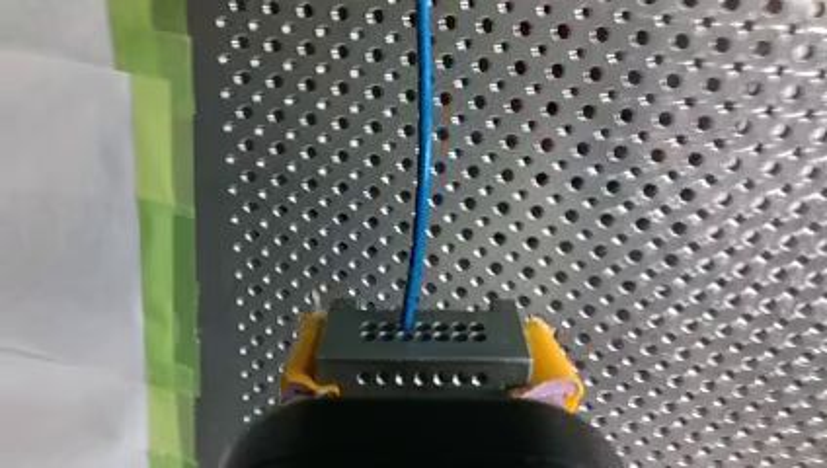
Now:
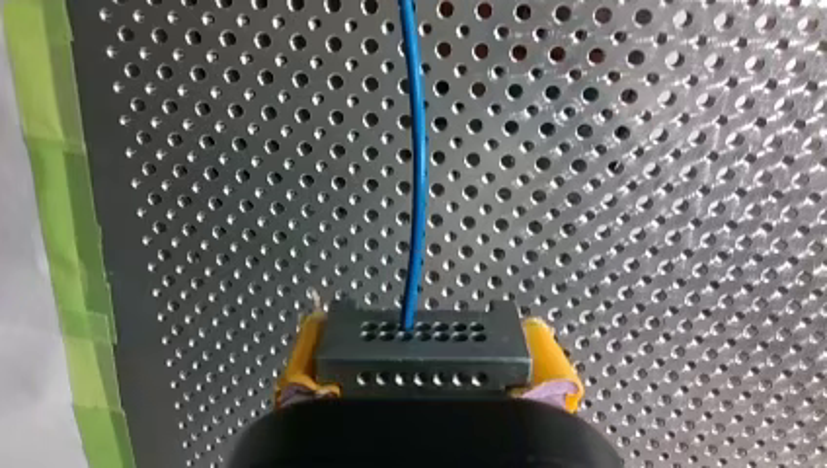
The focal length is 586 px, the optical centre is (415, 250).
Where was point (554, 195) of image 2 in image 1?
[644, 283]
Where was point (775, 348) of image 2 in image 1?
out of view
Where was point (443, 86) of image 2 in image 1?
[542, 175]
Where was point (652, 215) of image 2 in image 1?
[741, 307]
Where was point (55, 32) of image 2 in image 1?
[180, 107]
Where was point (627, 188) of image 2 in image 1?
[717, 280]
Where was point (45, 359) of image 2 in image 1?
[126, 405]
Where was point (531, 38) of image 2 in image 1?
[633, 136]
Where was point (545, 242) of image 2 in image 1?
[631, 326]
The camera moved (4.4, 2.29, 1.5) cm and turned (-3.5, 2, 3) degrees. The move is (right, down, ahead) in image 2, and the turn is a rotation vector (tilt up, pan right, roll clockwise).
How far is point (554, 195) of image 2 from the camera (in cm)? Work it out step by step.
In image 1: (644, 283)
Lens distortion: small
Corrected for the turn = (644, 283) rotated by (3.5, -2, -3) degrees = (621, 236)
Parallax in x = 621 - 554 = 67 px
Pixels from centre = 621 - 415 = 206 px
Depth = (focal length · move right - pixels from centre · move ahead) / parallax = (586 · 4.4 - 206 · 1.5) / 67 = (2578.4 - 309) / 67 = 2269.4 / 67 = 33.9 cm
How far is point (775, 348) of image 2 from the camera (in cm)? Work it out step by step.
In image 1: out of view, so can't triangulate
Depth by eye ≈ 37.1 cm
